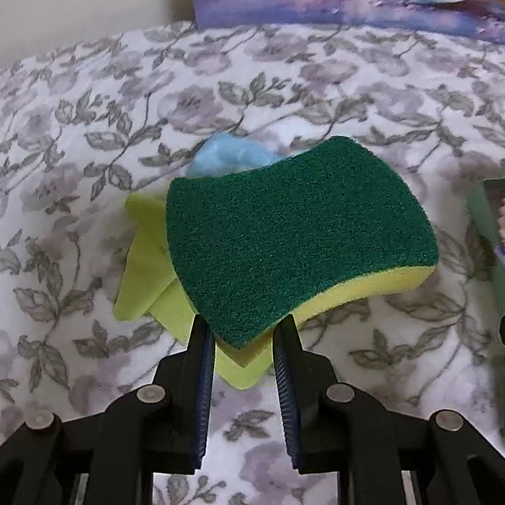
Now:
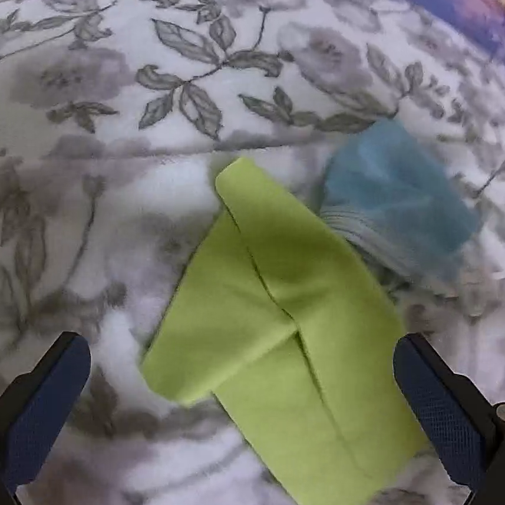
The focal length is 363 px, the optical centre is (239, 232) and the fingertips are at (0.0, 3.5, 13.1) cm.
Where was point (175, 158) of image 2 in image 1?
[109, 208]
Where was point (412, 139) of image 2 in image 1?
[244, 135]
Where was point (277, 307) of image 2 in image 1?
[171, 260]
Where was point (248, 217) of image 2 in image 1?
[146, 221]
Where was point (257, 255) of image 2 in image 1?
[157, 238]
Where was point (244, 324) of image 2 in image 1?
[156, 273]
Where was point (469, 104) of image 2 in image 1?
[311, 79]
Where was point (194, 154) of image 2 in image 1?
[118, 201]
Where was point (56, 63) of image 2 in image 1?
[41, 182]
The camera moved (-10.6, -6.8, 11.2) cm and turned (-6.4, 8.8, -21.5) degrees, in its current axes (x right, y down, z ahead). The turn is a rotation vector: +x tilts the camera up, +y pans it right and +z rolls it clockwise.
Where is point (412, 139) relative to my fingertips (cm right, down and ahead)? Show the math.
Same point in image 1: (244, 135)
Lens distortion: too large to triangulate
Estimated depth ≈ 16.9 cm
Right of the camera ≈ 9.0 cm
Down from the camera ≈ -4.8 cm
Offset = (right, down, depth) − fingertips = (9.0, -4.8, 16.9) − (0.0, 3.5, 13.1) = (9.0, -8.3, 3.8) cm
Between the fingers? no
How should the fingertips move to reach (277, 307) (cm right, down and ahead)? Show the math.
Same point in image 1: (171, 260)
Lens distortion: small
Without the rotation = (171, 260) rotated by (6.4, -8.8, 21.5) degrees = (114, 182)
Shift in x = 114 − 277 = -163 px
Pixels from centre = 114 − 239 = -125 px
Depth = (focal length × move right − pixels from centre × move ahead) ÷ shift = (363 × (-10.6) − (-125) × 11.2) ÷ (-163) = (-3847.8 − (-1400)) ÷ (-163) = -2447.8 ÷ (-163) = 15.0 cm
Right of the camera = (x − centre x) × depth ÷ focal length = (277 − 239) × 15.0 ÷ 363 = 1.6 cm
Down from the camera = (y − centre y) × depth ÷ focal length = (307 − 232) × 15.0 ÷ 363 = 3.1 cm
Offset = (right, down, depth) − fingertips = (1.6, 3.1, 15.0) − (0.0, 3.5, 13.1) = (1.6, -0.4, 1.9) cm
Between the fingers? no
